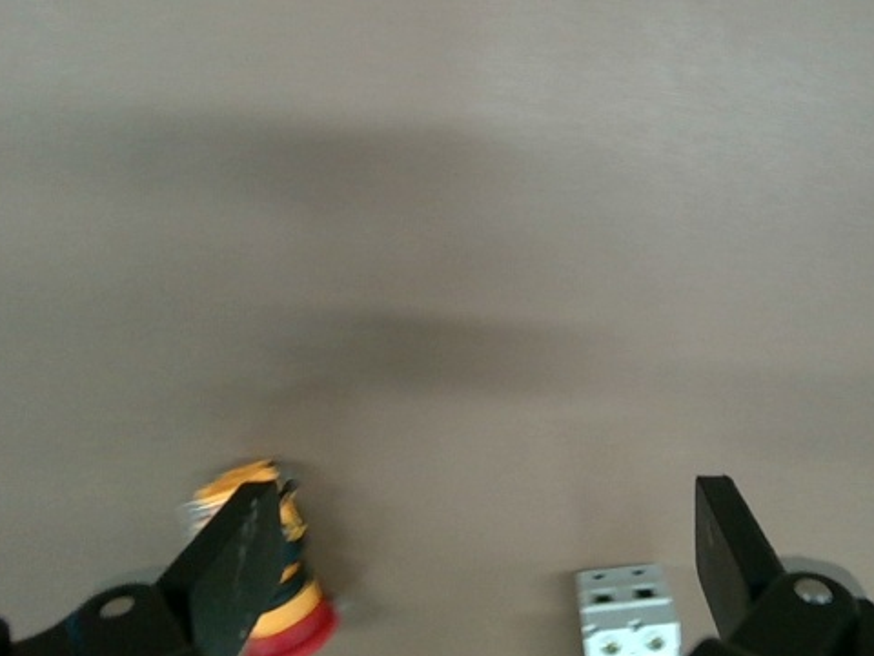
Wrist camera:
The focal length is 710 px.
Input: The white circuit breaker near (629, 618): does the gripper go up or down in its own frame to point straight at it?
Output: down
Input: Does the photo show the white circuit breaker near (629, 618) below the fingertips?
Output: yes
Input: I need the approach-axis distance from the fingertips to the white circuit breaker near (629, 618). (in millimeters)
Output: 101mm
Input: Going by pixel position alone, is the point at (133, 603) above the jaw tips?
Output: no
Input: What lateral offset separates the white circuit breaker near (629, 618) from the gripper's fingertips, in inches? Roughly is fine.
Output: 2in to the right
